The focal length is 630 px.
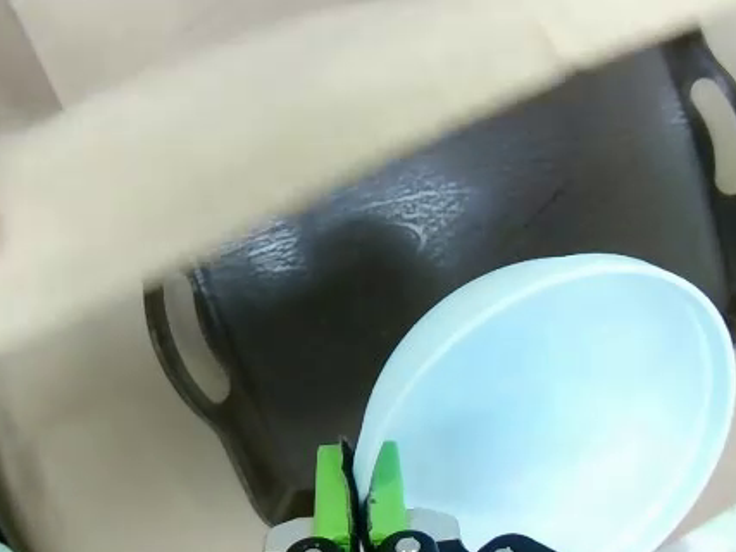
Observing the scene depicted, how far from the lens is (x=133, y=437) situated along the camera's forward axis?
0.38 metres

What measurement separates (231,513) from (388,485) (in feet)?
1.04

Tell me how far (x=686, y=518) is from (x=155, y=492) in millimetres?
413

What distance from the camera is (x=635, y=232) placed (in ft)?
1.32

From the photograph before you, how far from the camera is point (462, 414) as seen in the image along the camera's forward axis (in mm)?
149

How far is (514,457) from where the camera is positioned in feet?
0.52

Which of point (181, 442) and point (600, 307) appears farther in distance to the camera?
point (181, 442)

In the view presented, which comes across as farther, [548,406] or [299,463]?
[299,463]

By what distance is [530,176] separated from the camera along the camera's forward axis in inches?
15.23

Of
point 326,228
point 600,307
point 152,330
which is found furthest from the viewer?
point 326,228

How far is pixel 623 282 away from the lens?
13.7 cm

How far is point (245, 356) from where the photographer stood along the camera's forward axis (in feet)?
1.25

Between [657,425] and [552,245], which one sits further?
[552,245]

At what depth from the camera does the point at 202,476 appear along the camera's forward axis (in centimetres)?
39.2

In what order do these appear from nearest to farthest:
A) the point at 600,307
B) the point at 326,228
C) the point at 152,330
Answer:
the point at 600,307 → the point at 152,330 → the point at 326,228

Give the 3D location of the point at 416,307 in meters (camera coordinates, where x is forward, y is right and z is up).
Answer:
(0.389, 0.030, -0.020)

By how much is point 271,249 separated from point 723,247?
324 mm

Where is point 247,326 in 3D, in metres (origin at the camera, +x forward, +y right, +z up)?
(0.379, -0.074, -0.032)

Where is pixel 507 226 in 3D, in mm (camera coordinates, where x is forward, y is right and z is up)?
(389, 89, 31)

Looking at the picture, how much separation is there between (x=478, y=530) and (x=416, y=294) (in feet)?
0.78

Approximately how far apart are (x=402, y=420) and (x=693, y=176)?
0.36m

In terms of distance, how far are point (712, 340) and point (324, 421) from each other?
0.939 ft

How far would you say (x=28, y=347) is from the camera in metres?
0.37
